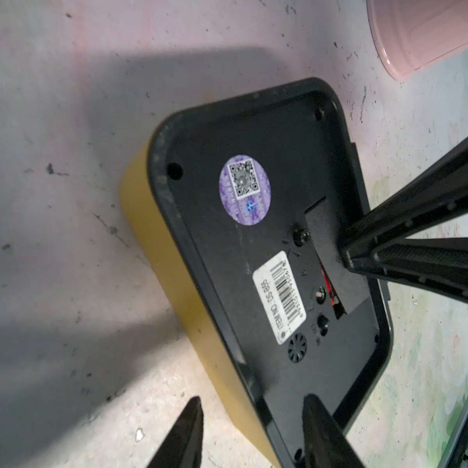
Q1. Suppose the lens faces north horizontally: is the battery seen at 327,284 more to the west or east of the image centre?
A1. east

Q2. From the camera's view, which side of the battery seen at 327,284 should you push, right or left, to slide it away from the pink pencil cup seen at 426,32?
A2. right

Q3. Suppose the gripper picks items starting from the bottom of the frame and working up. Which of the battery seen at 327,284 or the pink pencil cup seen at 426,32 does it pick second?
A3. the pink pencil cup

